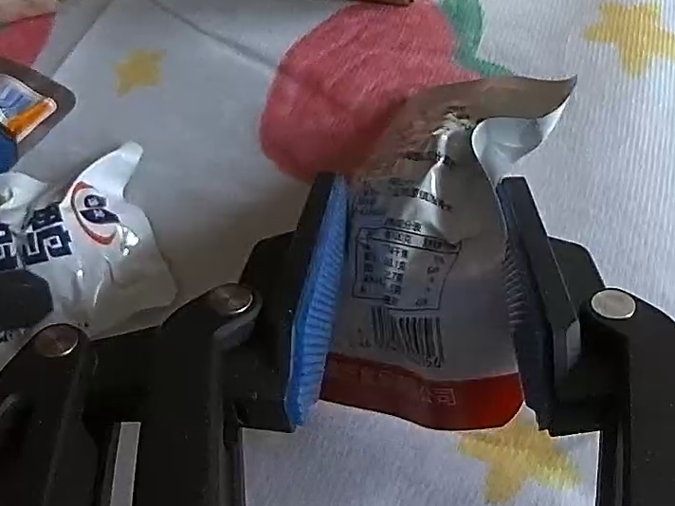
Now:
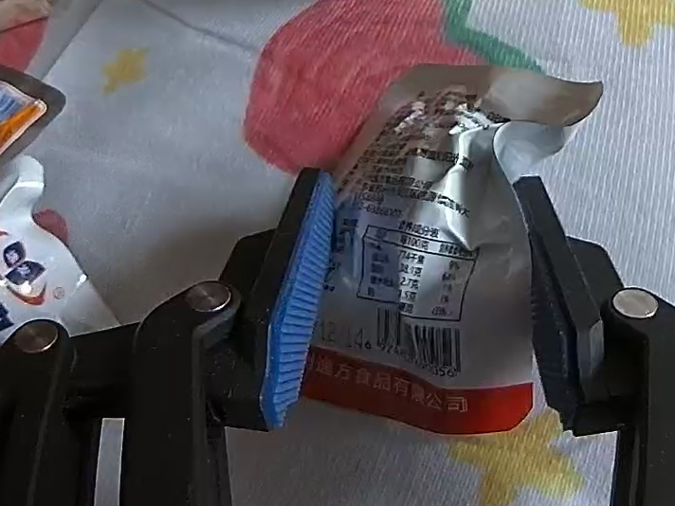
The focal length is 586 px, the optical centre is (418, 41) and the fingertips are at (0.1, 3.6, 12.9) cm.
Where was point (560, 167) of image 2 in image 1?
[558, 182]
